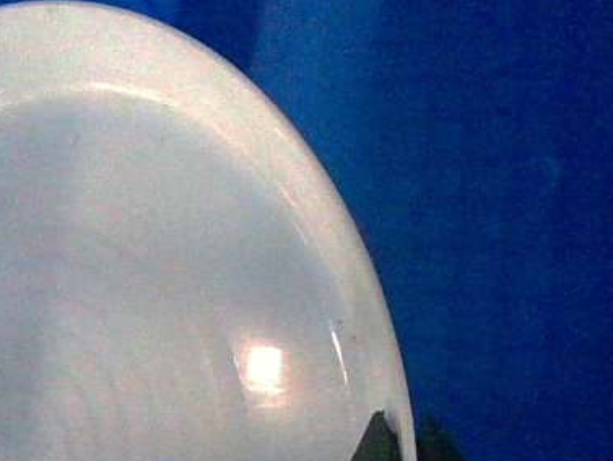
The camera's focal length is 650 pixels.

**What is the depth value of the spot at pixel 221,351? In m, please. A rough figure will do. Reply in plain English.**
Somewhere near 0.12 m.

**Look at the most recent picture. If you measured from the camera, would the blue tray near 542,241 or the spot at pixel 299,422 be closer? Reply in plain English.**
Pretty sure it's the spot at pixel 299,422.

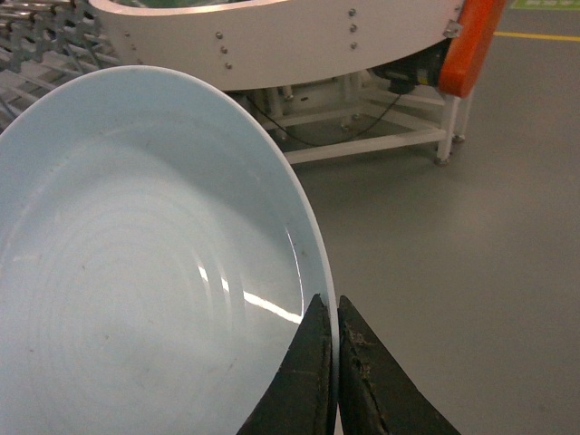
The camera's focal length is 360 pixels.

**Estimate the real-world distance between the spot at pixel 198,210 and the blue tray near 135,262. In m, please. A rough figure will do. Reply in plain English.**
Estimated: 0.03 m.

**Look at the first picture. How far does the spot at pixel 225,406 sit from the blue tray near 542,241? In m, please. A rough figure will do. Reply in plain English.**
Somewhere around 0.21 m.

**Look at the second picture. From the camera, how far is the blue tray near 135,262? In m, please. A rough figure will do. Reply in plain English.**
Roughly 0.13 m.

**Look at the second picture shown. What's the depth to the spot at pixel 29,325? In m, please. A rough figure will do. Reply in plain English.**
The spot at pixel 29,325 sits about 0.15 m away.

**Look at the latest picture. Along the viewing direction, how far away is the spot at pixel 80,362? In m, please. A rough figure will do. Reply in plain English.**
0.14 m from the camera.

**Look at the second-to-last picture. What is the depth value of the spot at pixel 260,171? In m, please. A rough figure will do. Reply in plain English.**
Close to 0.12 m.

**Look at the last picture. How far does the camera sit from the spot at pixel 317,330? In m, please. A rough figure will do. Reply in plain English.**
Looks like 0.08 m.

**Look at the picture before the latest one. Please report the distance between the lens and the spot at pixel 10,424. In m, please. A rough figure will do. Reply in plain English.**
Roughly 0.13 m.

